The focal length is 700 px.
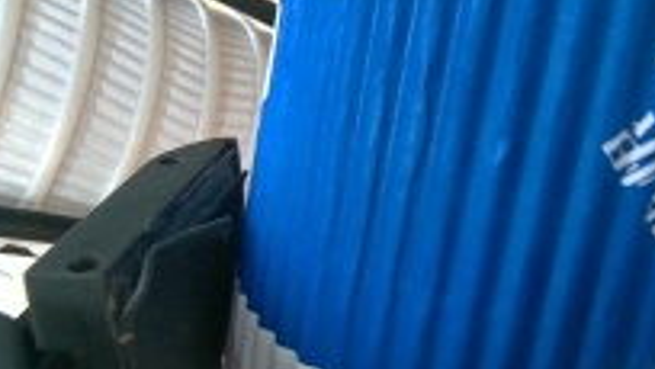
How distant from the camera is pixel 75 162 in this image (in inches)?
6.26

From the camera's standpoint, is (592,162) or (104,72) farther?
(104,72)

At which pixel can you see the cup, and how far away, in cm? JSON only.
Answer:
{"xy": [550, 158], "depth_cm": 4.9}

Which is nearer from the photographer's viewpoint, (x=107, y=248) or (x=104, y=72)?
(x=107, y=248)

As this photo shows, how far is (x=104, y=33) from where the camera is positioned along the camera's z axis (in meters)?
0.16

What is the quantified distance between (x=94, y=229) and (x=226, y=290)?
16 millimetres

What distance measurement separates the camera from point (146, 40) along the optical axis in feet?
0.54

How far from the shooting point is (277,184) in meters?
0.07

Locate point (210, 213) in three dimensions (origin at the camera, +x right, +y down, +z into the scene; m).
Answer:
(-0.012, 0.003, 0.079)

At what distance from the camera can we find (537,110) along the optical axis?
0.162 ft

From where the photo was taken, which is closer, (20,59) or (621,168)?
(621,168)

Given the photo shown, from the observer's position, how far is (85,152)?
15.9cm

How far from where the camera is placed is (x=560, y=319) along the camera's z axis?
5.1 centimetres

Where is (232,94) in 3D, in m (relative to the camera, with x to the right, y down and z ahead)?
(-0.022, -0.022, 0.177)

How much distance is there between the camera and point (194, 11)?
0.18 m

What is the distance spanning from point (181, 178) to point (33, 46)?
8.4 centimetres

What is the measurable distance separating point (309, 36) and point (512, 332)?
30 millimetres

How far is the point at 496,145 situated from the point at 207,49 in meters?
0.14
